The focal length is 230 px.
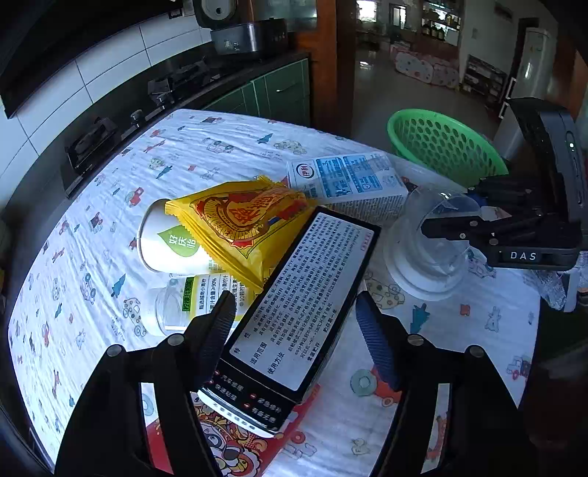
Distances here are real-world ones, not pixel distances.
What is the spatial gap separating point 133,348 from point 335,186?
0.812 ft

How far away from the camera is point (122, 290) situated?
0.19 m

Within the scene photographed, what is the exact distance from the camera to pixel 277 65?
28.07 inches

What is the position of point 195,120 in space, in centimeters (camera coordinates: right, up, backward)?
(-20.6, 23.9, -38.9)

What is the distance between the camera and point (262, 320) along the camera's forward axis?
100mm

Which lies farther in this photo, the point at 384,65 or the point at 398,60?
the point at 384,65

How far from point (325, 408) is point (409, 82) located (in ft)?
12.33

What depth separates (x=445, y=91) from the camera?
237.5cm

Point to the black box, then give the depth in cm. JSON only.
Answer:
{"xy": [294, 312], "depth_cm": 10.2}

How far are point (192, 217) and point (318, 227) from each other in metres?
0.07

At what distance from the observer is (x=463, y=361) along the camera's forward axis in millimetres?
56

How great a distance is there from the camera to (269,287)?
11.0cm

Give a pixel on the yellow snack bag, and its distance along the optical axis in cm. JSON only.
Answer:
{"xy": [239, 220], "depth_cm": 12.6}

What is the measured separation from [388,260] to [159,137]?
461 mm

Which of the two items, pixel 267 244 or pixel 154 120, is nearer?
pixel 267 244

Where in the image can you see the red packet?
(235, 440)

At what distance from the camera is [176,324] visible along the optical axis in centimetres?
12.4

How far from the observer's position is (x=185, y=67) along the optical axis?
2.132ft

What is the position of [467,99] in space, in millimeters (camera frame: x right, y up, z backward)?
(2689, 2153, -2291)

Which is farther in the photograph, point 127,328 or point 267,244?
point 127,328
